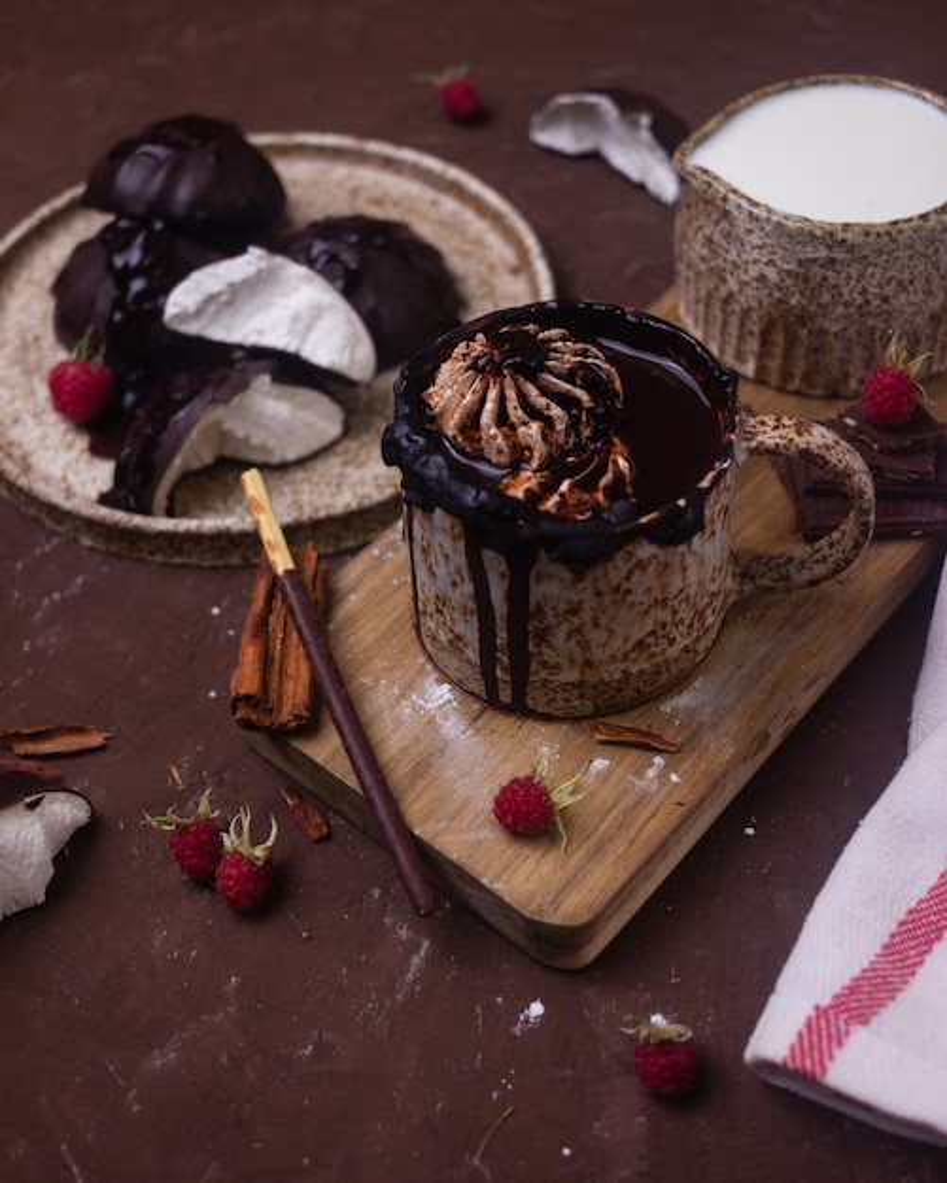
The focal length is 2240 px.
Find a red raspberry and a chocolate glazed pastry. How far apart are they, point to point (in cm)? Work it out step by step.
Red raspberry: at (244, 866), depth ≈ 54.9 cm
Chocolate glazed pastry: at (191, 180), depth ≈ 68.0 cm
Gap across the image ≈ 19.5 cm
Depth gap = 68.0 − 54.9 = 13.1 cm
Total distance = √(gap across the image² + depth gap²) = √(19.5² + 13.1²) = 23.5 cm
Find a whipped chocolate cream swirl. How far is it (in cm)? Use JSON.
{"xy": [535, 416], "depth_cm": 53.3}
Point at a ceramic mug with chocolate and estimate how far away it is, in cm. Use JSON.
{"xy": [586, 505], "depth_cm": 52.1}
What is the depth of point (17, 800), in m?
0.555
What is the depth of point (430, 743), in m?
0.558
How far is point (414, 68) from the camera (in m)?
0.833
